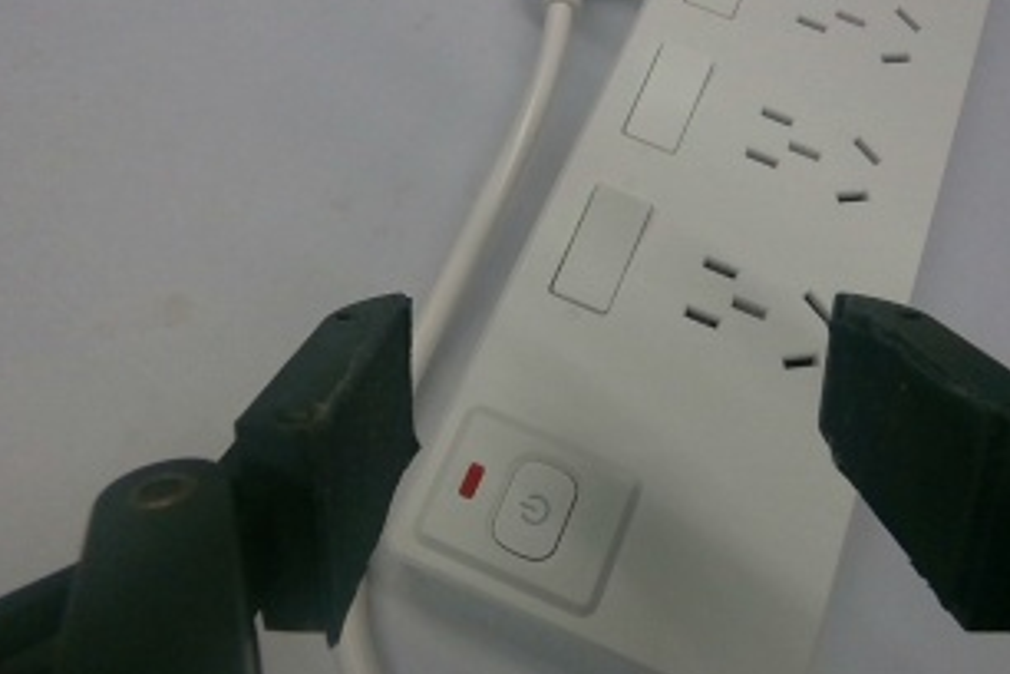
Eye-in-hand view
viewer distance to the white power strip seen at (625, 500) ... 0.143 m.
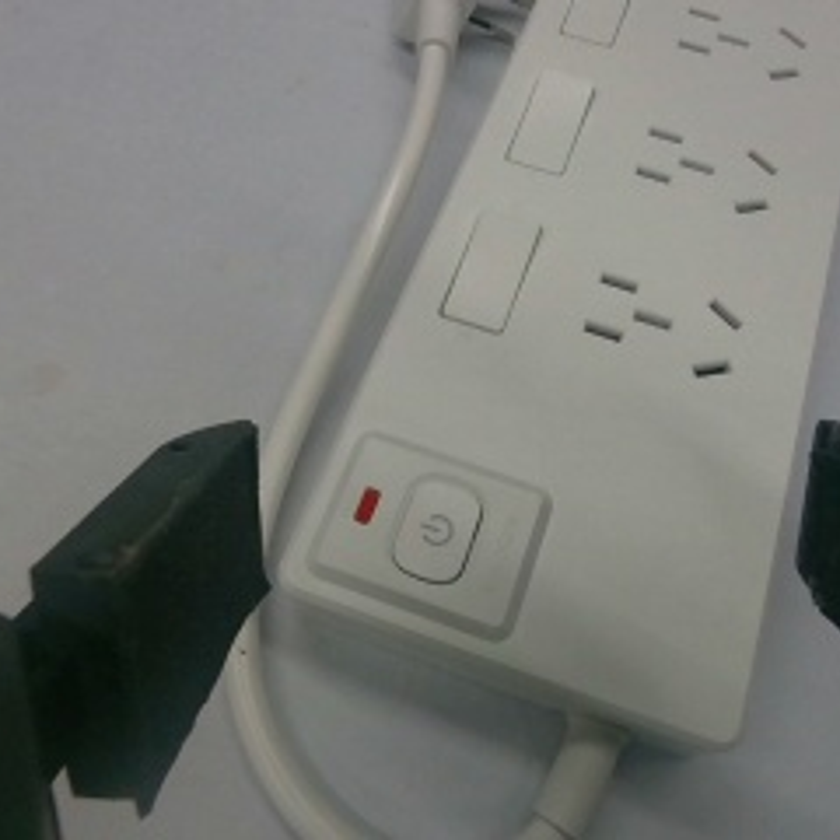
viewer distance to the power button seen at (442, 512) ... 0.139 m.
